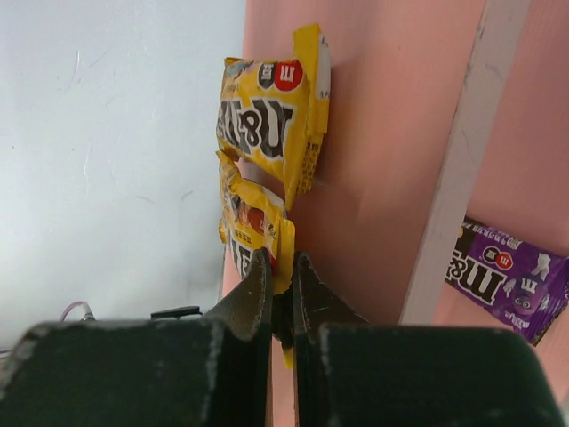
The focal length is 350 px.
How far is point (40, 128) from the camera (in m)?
0.650
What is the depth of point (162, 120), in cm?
73.4
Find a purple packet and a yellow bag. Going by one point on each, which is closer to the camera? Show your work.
Purple packet: at (512, 277), depth ≈ 22.5 cm
Yellow bag: at (276, 101), depth ≈ 12.7 cm
Comparison: 12.7 < 22.5
Closer: yellow bag
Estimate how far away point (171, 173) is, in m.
0.797
